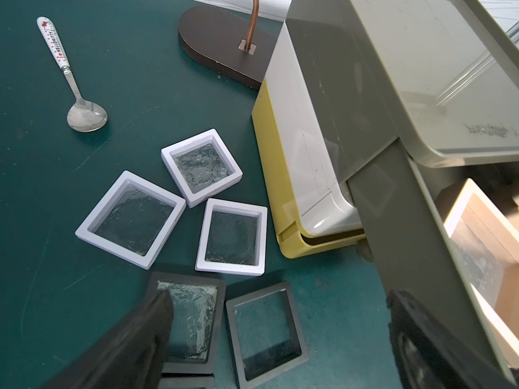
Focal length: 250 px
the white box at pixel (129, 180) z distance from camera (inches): 9.9
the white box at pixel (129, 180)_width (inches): 2.8
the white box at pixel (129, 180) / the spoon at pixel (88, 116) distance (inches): 3.3
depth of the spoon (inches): 10.4
